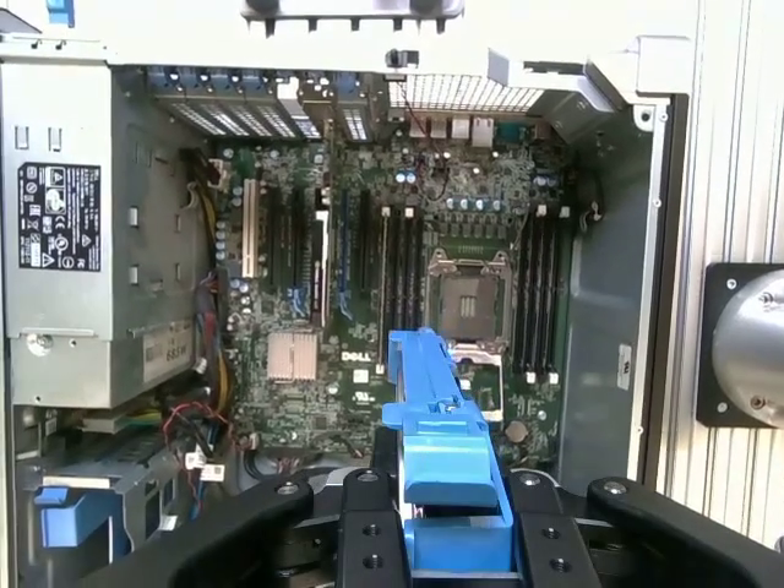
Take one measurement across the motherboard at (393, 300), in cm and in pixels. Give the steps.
True size ≈ 31.9 cm
Edge pixels: (224, 306), (566, 294)
Size in the image = sqrt((566 - 224)^2 + (306 - 294)^2) = 342 px
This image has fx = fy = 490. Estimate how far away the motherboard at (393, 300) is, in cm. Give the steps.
Distance from the camera = focal length * true size / size in the image = 490 * 31.9 / 342 = 45.7 cm
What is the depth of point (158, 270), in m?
0.360
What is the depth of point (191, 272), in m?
0.419
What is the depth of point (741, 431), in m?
0.487
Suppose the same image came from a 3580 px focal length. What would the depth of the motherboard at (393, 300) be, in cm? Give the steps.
Distance from the camera = focal length * true size / size in the image = 3580 * 31.9 / 342 = 333.9 cm
